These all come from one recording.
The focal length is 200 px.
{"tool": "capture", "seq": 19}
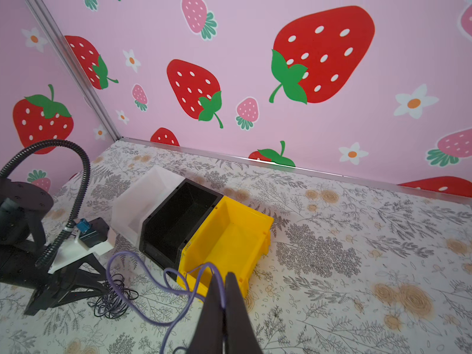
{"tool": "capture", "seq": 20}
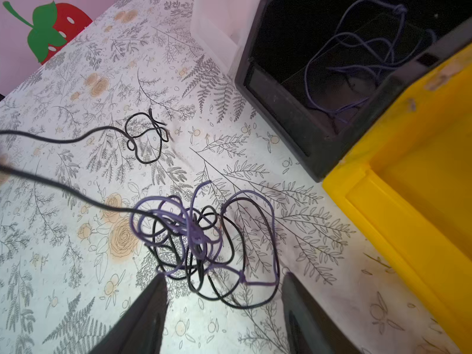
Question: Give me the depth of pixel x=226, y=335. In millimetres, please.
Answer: 144 millimeters

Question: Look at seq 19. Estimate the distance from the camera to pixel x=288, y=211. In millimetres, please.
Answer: 489 millimeters

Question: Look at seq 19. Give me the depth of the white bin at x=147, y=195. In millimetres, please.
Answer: 544 millimeters

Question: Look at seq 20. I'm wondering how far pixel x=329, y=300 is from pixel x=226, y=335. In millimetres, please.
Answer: 75 millimeters

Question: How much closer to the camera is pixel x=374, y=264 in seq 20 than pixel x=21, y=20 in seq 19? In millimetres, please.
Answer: 408 millimeters

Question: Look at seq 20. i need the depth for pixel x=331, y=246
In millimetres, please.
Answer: 148 millimeters

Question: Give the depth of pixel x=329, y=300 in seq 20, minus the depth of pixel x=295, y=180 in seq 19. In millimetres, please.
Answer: -417 millimeters

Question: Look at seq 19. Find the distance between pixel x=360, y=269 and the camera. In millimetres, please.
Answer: 386 millimeters

